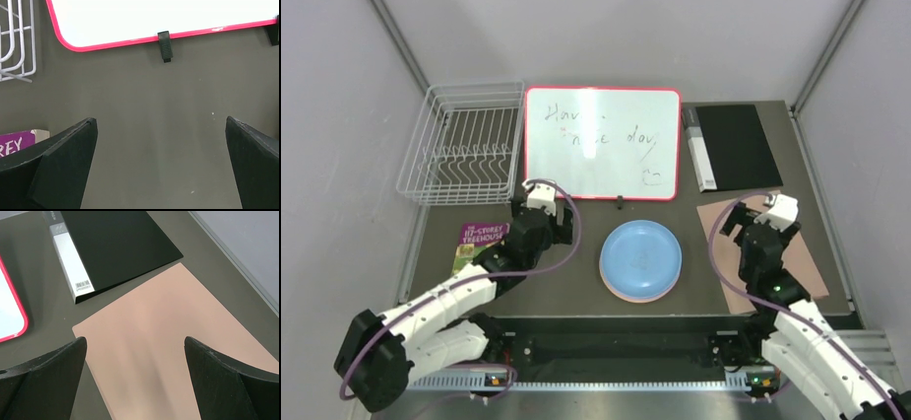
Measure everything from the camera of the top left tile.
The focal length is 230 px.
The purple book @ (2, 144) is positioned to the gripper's left.
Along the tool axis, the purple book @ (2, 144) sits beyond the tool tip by 1.3 inches.
